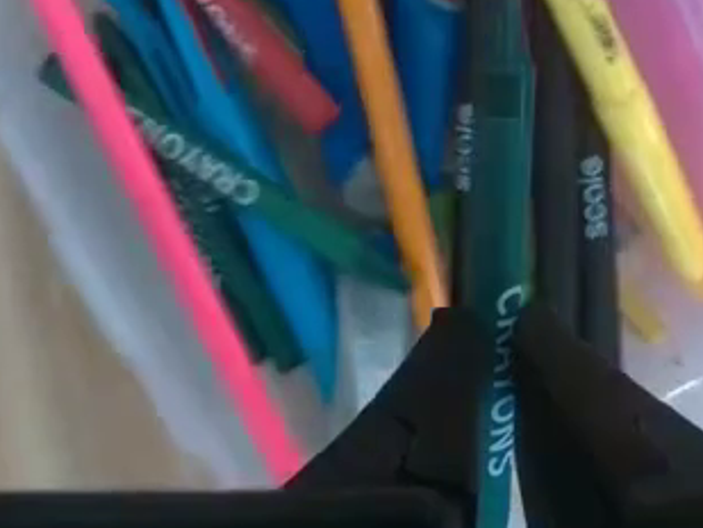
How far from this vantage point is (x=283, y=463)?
6.36 inches

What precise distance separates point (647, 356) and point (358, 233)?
86 millimetres

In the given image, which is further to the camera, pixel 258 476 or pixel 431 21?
pixel 258 476

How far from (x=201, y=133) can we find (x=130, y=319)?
4.9 cm

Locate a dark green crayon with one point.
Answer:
(485, 139)

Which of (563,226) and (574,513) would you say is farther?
(563,226)

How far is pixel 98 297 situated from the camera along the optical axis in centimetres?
17.6

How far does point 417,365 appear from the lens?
0.086 m

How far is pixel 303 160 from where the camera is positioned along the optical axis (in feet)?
0.524

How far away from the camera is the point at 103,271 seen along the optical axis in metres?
0.176

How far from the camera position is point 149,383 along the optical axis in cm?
18.1

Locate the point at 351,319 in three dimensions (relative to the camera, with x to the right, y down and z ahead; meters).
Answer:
(0.000, 0.012, 0.165)

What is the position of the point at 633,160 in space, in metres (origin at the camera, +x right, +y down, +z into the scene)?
(0.061, -0.022, 0.154)

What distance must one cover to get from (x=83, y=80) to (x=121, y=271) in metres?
0.048

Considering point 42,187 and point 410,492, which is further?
point 42,187

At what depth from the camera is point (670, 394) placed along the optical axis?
0.188m

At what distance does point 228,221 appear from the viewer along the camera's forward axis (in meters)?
0.165
